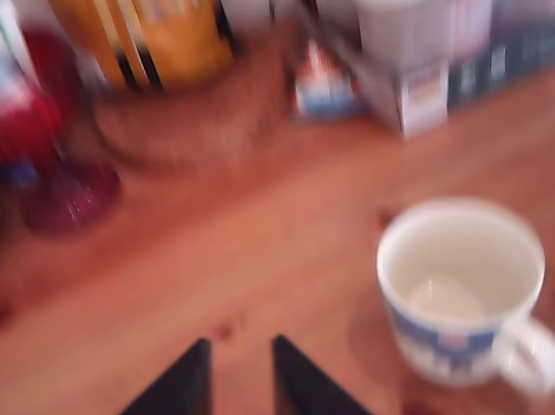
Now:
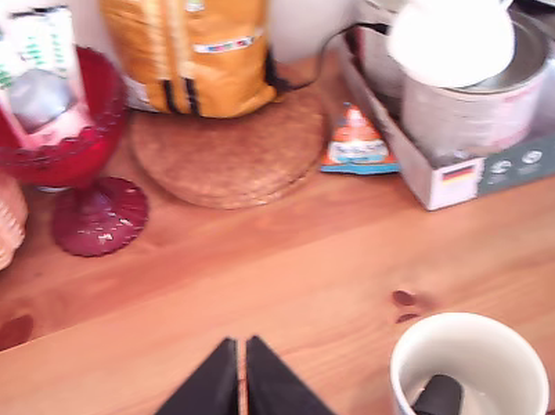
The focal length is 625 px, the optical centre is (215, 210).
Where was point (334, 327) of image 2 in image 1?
[321, 259]
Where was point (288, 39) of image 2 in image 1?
[243, 10]
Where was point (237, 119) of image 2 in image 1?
[199, 85]
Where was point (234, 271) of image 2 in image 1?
[213, 225]
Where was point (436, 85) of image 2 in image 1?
out of view
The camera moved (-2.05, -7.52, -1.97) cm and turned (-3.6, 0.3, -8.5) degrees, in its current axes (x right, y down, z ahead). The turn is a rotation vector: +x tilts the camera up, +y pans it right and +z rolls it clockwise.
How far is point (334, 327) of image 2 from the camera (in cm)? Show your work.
Match in image 1: (321, 259)
Lens distortion: small
With the camera's turn undone = (321, 259) rotated by (3.6, -0.3, 8.5) degrees = (312, 235)
Disparity in y = 235 - 327 = -92 px
Pixels from centre = 235 - 210 = 25 px
Depth = (focal length * move down - pixels from centre * move ahead) / disparity = (625 * (-7.52) - 25 * (-1.97)) / (-92) = (-4700 - (-49.25)) / (-92) = -4650.75 / (-92) = 50.6 cm
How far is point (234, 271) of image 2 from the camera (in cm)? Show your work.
Match in image 1: (213, 225)
Lens distortion: small
With the camera's turn undone = (213, 225) rotated by (3.6, -0.3, 8.5) degrees = (210, 185)
Disparity in y = 185 - 271 = -86 px
Pixels from centre = 185 - 210 = -25 px
Depth = (focal length * move down - pixels from centre * move ahead) / disparity = (625 * (-7.52) - (-25) * (-1.97)) / (-86) = (-4700 - 49.25) / (-86) = -4749.25 / (-86) = 55.2 cm
